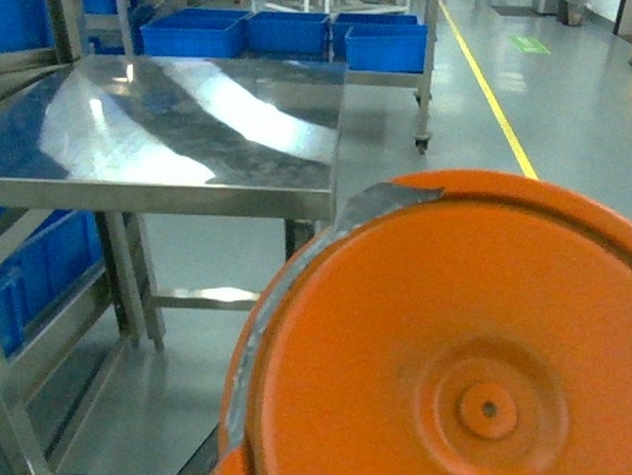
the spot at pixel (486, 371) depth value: 8.2 centimetres.
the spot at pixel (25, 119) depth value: 87.5 centimetres.
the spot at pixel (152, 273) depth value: 147.6 centimetres.
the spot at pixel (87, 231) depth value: 149.7 centimetres.
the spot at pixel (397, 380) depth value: 8.3 centimetres.
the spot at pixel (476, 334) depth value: 8.3 centimetres.
